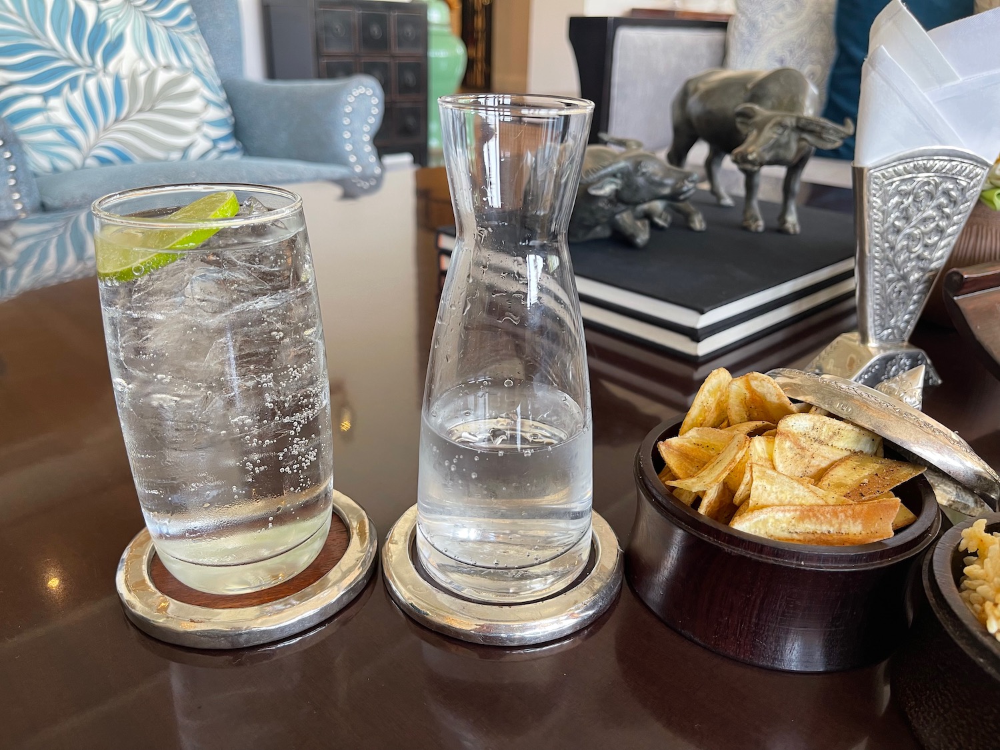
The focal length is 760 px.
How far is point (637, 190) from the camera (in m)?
0.792
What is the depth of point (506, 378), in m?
0.338
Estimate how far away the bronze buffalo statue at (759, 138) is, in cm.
105.9
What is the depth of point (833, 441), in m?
0.343
